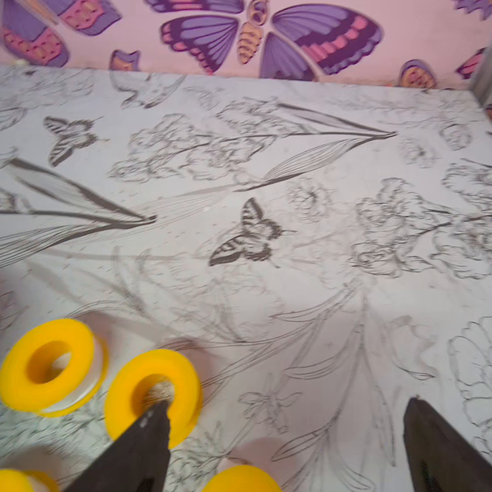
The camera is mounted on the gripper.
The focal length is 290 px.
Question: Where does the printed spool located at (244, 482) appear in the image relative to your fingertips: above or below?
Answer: The printed spool located at (244, 482) appears below the fingertips in the image.

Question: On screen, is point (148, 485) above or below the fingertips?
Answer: Point (148, 485) appears below the fingertips in the picture.

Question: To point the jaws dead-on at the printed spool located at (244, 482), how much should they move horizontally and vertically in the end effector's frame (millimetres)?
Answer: Move 26 millimetres to the left and 100 millimetres down.

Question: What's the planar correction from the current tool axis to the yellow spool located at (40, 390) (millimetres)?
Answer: The alignment correction needed for the yellow spool located at (40, 390) in the end effector's frame is 161 millimetres to the left and 70 millimetres down.

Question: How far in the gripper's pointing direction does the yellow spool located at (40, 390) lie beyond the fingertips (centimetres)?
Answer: About 6.7 centimetres.

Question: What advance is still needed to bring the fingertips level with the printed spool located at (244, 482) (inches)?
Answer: Estimated 1.4 inches.

